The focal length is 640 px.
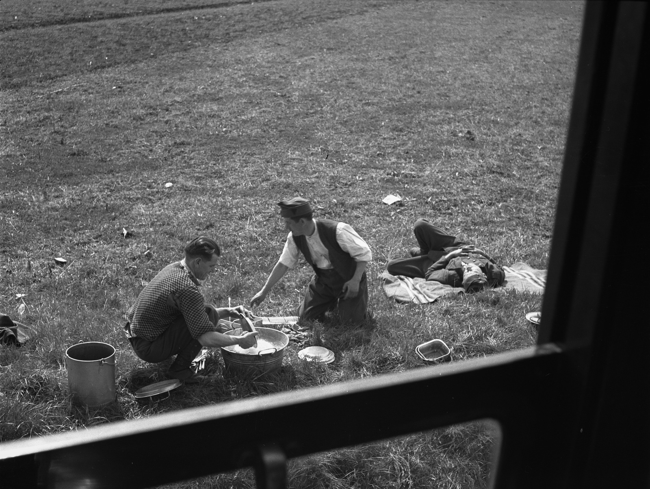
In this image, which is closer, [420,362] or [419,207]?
[420,362]

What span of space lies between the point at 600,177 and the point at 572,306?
0.62 feet

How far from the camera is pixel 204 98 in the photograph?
1553 cm

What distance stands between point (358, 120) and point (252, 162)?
3.68 m

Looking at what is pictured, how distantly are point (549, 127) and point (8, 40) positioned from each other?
11.6 meters

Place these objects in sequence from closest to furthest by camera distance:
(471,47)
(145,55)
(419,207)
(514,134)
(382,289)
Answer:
1. (382,289)
2. (419,207)
3. (514,134)
4. (145,55)
5. (471,47)

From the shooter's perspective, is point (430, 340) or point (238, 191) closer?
point (430, 340)

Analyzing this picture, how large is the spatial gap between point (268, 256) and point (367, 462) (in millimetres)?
4446

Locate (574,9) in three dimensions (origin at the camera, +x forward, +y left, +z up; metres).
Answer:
(26.98, -10.50, 9.91)

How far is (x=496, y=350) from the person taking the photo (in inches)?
198

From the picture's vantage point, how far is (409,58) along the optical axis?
64.7 feet

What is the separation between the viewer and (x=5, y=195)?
10.0 meters

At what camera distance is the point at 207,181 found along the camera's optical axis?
10984 millimetres

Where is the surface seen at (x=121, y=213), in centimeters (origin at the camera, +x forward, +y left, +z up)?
(940, 298, 46)

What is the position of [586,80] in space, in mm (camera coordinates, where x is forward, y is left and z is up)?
(857, -350, 219)

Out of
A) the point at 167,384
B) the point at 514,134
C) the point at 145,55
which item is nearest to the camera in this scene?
the point at 167,384

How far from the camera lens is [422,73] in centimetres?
1853

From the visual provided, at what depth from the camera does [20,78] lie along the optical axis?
46.6ft

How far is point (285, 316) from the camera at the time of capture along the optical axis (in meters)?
6.05

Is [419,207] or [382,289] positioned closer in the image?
[382,289]

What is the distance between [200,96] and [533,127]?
26.1 ft

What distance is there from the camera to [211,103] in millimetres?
15250

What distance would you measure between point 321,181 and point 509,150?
453 centimetres
